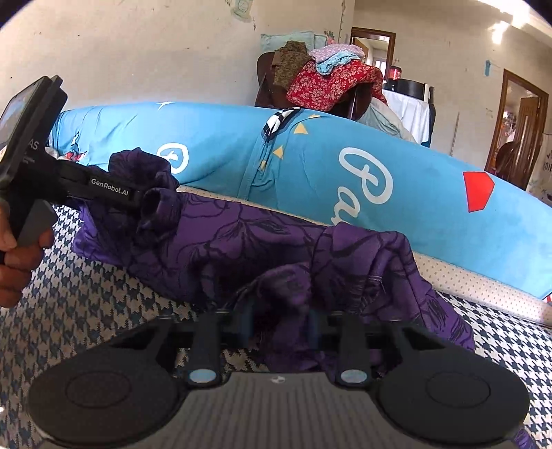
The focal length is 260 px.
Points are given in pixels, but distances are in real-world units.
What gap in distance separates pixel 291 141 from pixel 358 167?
0.341 feet

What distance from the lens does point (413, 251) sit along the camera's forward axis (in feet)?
1.041

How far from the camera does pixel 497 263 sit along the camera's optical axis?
0.920 feet

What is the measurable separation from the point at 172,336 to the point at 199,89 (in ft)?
4.326

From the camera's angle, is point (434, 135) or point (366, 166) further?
point (434, 135)

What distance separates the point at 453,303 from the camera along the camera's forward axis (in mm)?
287

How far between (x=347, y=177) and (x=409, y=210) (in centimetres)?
9.8

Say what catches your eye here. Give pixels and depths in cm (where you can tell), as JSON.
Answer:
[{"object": "crumpled purple floral garment", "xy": [262, 242]}, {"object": "bed", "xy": [103, 297], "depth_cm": 23.2}]

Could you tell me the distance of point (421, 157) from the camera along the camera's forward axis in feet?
1.007

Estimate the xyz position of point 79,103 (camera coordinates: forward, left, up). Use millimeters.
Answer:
(624, 720, 494)

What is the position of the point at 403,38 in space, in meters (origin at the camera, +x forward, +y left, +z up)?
(2.584, -1.878, 2.990)

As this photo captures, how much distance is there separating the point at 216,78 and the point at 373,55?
3415 mm

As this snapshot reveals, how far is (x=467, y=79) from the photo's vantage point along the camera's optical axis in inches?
93.58

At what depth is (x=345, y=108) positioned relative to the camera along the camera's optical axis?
1.110m

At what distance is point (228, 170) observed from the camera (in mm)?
388

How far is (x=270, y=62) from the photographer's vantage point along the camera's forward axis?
1134 millimetres

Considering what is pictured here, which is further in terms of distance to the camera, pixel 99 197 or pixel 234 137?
pixel 234 137

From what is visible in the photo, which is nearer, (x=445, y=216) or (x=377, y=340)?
(x=377, y=340)
